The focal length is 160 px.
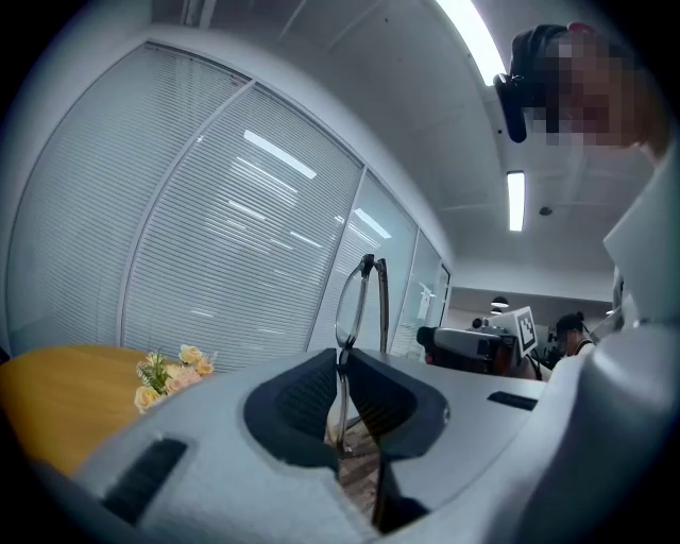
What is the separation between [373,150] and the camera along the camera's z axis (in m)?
1.340

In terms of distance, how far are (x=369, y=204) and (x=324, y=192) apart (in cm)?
46.1

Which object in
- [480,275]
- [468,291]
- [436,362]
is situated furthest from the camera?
[468,291]

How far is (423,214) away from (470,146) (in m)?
1.210

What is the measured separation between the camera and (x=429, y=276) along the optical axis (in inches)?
89.93

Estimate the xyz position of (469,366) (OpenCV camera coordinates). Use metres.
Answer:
(0.163, 0.122, 0.154)

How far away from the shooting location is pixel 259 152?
29.39 inches

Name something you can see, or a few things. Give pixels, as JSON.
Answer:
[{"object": "glasses", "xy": [358, 292]}]

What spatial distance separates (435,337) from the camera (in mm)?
160

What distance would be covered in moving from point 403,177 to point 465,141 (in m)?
1.130

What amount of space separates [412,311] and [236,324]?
1933 millimetres

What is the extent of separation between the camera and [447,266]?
2898mm

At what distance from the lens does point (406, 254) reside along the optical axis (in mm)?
1765

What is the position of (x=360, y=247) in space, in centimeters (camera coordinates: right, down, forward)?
(15.9, -18.8, 127.7)

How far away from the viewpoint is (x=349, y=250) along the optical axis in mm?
1195

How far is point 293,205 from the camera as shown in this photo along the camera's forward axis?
914mm

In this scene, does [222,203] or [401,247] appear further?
[401,247]

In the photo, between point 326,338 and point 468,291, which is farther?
point 468,291
